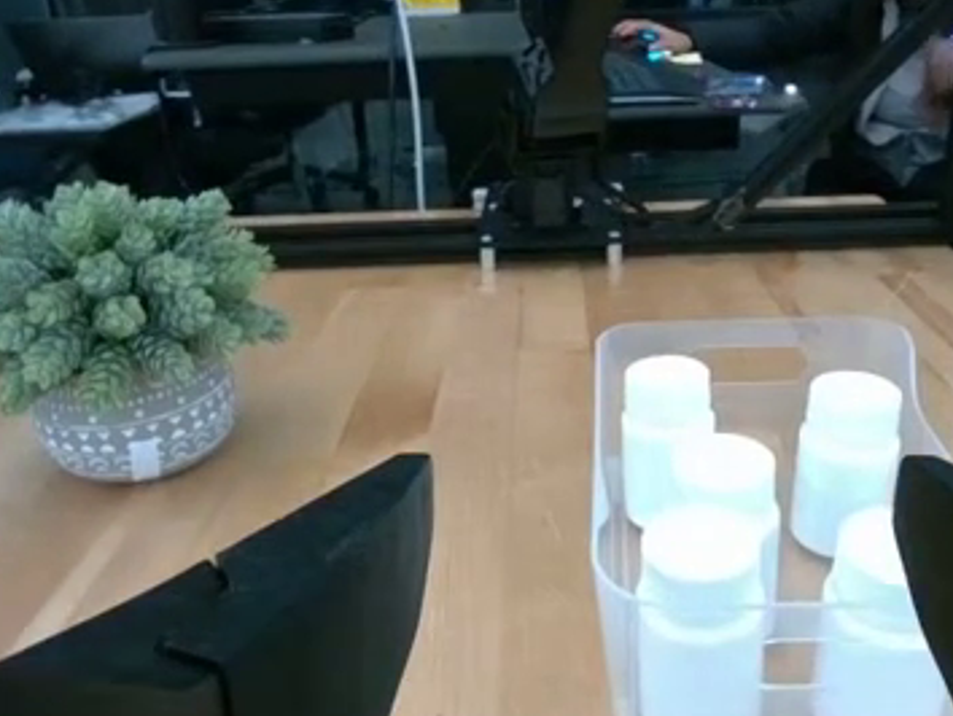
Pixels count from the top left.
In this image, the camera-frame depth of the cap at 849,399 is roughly 0.35 meters.
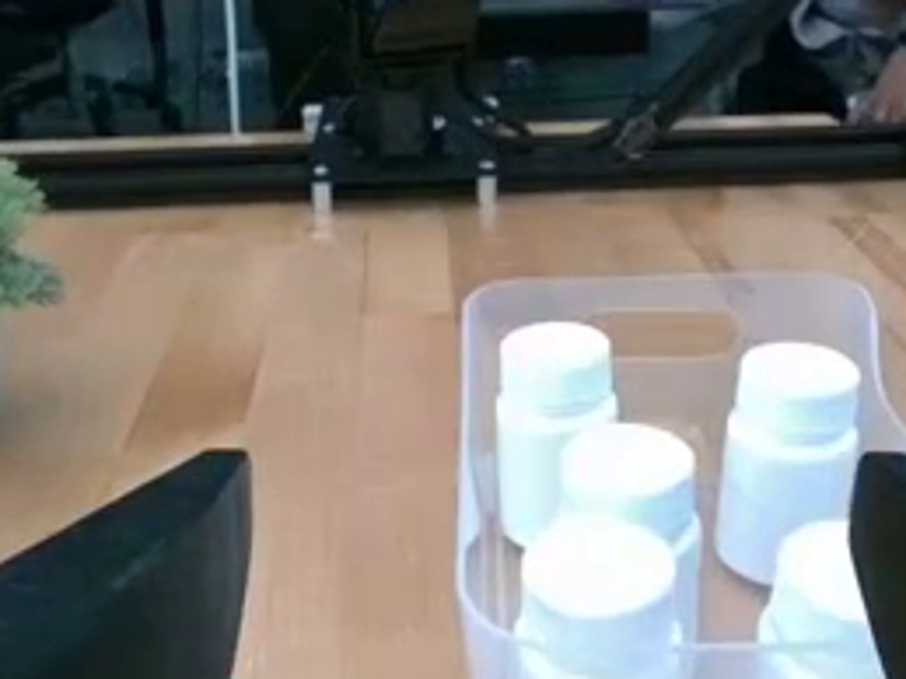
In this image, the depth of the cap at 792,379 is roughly 0.35 meters.
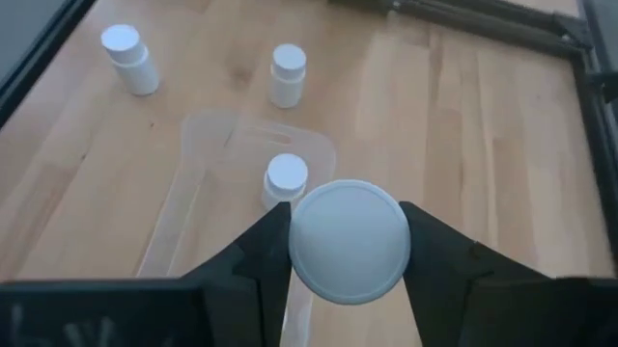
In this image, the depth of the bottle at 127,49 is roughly 0.31 meters.
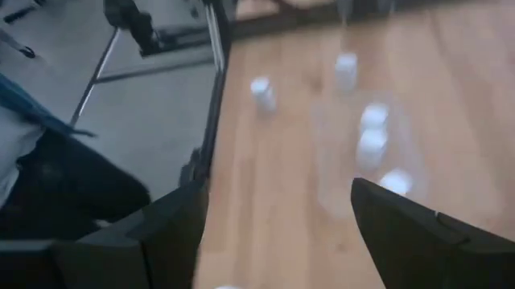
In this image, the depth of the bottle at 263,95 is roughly 0.52 meters.
